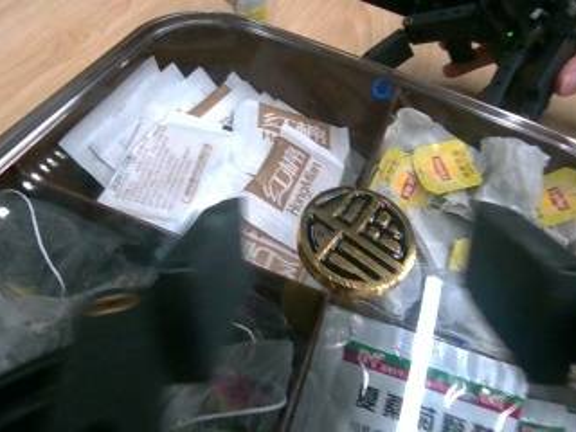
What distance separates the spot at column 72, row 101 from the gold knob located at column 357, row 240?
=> 135mm
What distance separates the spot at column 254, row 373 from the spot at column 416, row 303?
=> 70mm
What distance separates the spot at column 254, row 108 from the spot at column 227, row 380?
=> 142mm
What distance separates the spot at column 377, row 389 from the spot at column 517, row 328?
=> 63mm
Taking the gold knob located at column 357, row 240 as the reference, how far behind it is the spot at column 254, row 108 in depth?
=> 107mm
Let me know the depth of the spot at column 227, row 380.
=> 115mm
